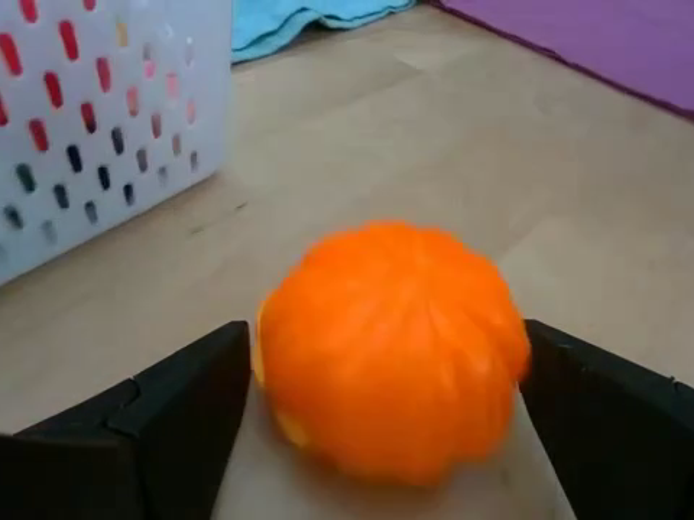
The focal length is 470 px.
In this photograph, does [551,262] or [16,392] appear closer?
[16,392]

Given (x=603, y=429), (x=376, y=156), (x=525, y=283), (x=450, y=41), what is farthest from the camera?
(x=450, y=41)

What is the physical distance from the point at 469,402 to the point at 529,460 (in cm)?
3.5

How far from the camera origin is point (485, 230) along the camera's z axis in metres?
0.151

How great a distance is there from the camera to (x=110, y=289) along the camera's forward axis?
113 millimetres

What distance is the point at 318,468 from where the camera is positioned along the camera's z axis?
0.092m

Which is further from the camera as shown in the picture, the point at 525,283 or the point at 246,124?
the point at 246,124

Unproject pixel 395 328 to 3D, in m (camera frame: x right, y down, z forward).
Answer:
(0.008, 0.011, 0.077)

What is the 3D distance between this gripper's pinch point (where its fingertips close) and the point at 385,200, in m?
0.060

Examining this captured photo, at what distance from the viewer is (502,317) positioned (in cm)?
8.3

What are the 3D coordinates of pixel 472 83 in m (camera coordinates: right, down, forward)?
(0.060, -0.086, 0.229)

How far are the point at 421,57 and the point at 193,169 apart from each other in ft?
0.513

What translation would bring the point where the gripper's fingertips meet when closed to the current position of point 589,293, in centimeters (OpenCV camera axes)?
(6.4, -1.0, 2.7)

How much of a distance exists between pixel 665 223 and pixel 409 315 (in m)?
0.138

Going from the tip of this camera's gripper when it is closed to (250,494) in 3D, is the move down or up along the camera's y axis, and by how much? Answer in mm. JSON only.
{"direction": "down", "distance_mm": 24}

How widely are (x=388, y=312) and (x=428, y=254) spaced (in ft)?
0.052

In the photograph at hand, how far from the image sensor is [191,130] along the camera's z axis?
0.413 ft

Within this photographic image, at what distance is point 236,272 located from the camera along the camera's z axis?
0.123 m

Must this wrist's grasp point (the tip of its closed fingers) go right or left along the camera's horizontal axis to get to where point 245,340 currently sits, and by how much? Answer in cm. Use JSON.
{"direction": "left", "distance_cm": 2.8}

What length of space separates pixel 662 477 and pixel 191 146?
12.5 centimetres

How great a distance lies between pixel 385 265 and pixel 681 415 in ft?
0.160

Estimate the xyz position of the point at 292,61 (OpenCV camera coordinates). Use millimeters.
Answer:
(-26, -93, 218)

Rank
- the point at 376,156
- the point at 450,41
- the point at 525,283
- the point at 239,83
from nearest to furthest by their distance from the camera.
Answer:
the point at 525,283, the point at 376,156, the point at 239,83, the point at 450,41

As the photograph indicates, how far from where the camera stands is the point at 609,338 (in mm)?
126

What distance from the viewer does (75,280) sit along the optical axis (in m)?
0.113

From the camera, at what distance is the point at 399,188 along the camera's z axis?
160 mm

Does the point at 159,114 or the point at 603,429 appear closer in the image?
the point at 603,429
